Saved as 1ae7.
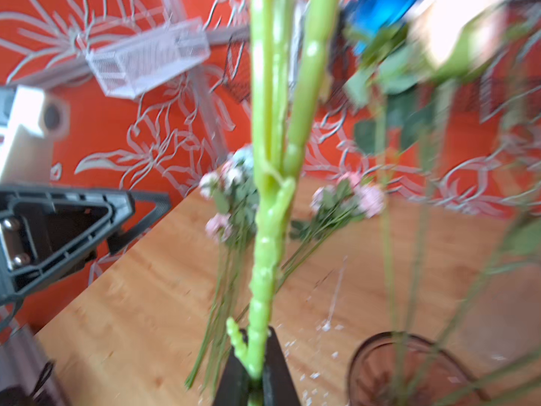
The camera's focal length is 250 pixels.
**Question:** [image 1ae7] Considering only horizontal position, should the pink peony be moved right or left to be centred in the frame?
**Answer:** left

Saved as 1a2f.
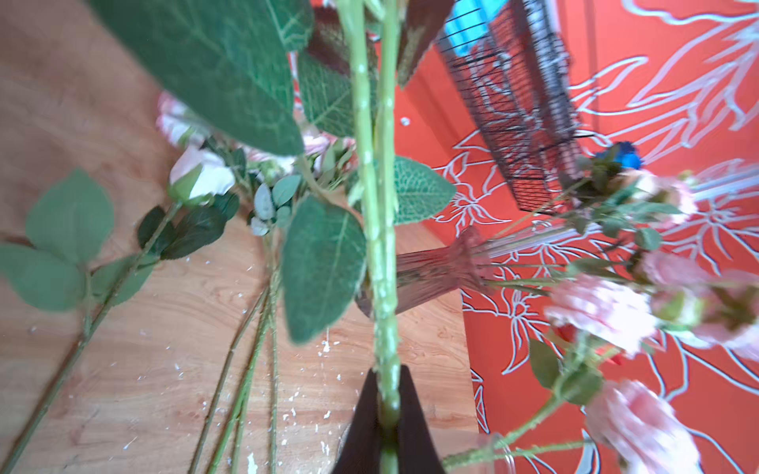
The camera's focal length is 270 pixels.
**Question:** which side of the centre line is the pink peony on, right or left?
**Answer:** right

